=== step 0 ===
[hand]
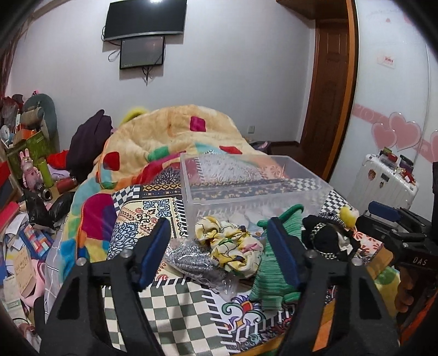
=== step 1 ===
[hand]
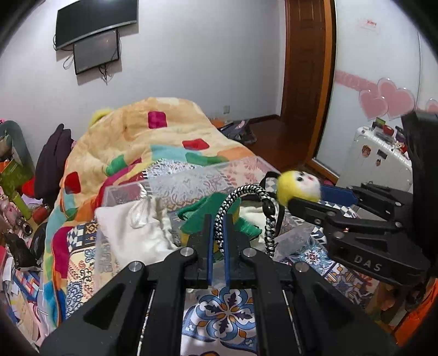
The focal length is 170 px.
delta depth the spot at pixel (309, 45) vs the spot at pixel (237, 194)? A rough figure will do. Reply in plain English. The camera's distance to the spot at pixel (309, 45) is greater than its distance to the spot at pixel (237, 194) by 1104 millimetres.
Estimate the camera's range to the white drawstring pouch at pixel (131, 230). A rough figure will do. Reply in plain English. The camera sees the white drawstring pouch at pixel (131, 230) at a depth of 123 millimetres.
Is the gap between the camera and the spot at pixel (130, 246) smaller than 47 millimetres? no
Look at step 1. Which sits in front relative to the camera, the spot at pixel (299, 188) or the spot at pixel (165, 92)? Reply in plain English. Comparing the spot at pixel (299, 188) with the spot at pixel (165, 92), the nearer to the camera is the spot at pixel (299, 188).
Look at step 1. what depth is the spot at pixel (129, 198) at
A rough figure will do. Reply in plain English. Seen from the camera, the spot at pixel (129, 198) lies at a depth of 223 millimetres.
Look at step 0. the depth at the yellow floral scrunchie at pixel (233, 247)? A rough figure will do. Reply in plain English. In camera coordinates, the yellow floral scrunchie at pixel (233, 247) has a depth of 160 millimetres.
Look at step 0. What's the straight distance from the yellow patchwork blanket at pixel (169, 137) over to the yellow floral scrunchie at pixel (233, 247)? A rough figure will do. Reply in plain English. The yellow patchwork blanket at pixel (169, 137) and the yellow floral scrunchie at pixel (233, 247) sit about 667 millimetres from each other.
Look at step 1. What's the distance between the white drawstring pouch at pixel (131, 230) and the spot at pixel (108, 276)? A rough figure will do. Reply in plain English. The white drawstring pouch at pixel (131, 230) and the spot at pixel (108, 276) are 60 millimetres apart.
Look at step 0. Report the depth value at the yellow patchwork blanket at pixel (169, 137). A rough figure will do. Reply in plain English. Relative to the camera, the yellow patchwork blanket at pixel (169, 137) sits at a depth of 730 millimetres.
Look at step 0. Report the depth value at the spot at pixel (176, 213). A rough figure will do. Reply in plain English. The camera's distance to the spot at pixel (176, 213) comes out to 275 millimetres.
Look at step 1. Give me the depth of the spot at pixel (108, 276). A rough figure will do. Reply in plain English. The camera depth at the spot at pixel (108, 276) is 113 millimetres.
